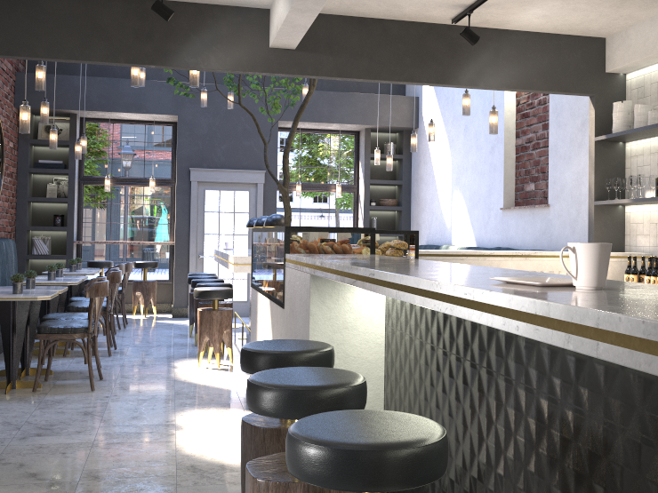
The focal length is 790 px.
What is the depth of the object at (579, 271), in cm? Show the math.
Opposite edges: (494, 277), (607, 277)
Real size: about 24.8 cm
Apparent size = 607 - 494 = 113 px
Depth = focal length * real size / apparent size = 790 * 24.8 / 113 = 173.4 cm
